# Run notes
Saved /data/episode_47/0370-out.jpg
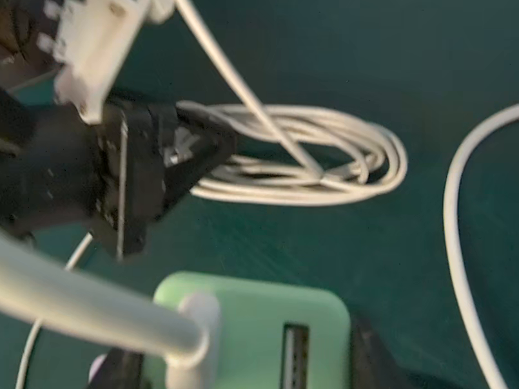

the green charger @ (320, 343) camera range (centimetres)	9.0
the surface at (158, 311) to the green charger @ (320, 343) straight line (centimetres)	3.5
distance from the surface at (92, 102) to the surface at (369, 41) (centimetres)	21.3
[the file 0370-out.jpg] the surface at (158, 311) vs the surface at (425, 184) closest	surface at (158, 311)
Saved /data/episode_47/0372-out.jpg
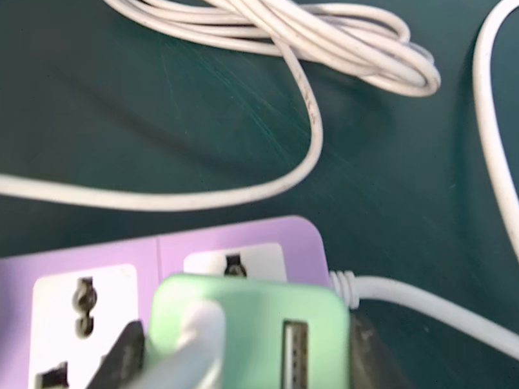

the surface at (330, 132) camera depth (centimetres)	19.9
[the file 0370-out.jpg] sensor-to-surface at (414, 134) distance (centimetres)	29.0
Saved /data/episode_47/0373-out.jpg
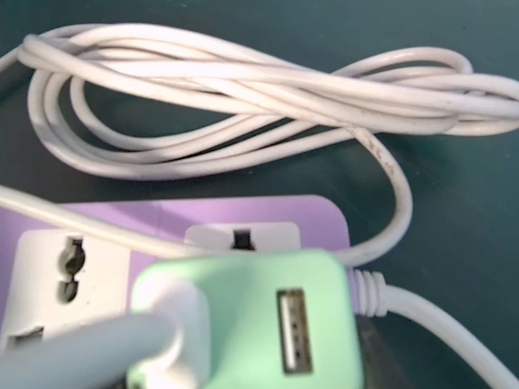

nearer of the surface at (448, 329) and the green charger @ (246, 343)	green charger @ (246, 343)
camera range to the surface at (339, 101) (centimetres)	15.3
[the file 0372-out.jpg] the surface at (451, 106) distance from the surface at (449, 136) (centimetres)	1.4
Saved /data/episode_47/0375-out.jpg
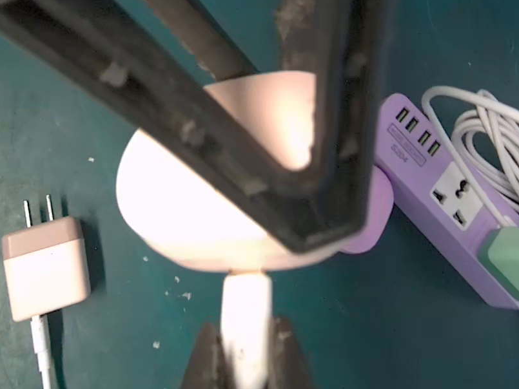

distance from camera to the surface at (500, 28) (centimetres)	39.4
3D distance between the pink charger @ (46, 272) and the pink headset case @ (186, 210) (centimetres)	20.2
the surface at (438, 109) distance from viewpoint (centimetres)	36.5
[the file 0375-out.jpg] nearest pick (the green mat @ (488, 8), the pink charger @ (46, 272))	pink charger
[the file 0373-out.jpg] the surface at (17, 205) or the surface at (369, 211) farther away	surface at (369, 211)
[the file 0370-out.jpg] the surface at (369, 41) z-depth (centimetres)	31.7
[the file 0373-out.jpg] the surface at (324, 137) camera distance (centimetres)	16.5
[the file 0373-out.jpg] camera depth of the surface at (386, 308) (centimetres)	14.1
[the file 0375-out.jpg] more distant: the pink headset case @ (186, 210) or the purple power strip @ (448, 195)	purple power strip
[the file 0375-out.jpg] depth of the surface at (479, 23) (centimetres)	38.9
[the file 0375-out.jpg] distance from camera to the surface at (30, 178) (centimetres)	28.5
